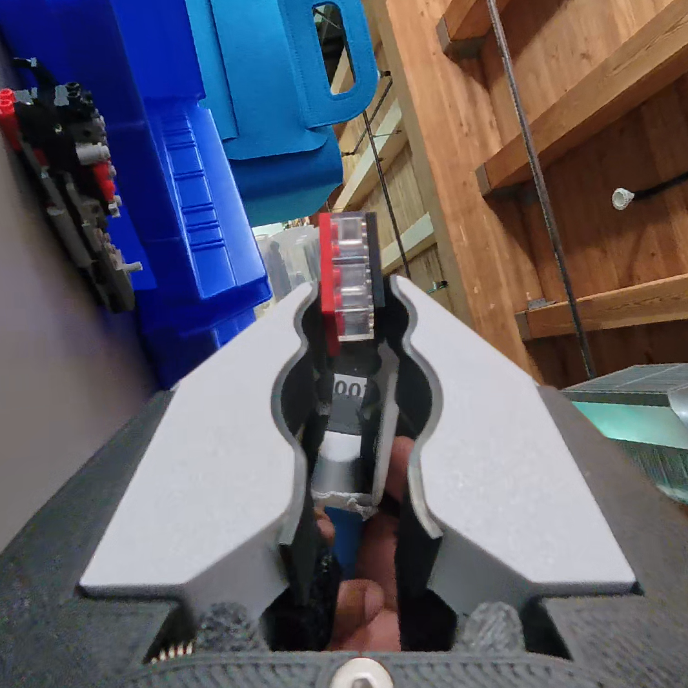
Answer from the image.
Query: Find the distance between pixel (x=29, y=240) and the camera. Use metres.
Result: around 0.201 m
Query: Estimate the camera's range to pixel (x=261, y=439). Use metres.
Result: around 0.085 m
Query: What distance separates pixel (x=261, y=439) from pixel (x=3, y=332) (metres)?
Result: around 0.114 m
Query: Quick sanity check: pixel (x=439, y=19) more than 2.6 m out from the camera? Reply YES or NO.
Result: YES
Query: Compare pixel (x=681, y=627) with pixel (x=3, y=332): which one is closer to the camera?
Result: pixel (x=681, y=627)
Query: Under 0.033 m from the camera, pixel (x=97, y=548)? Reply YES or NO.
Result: NO
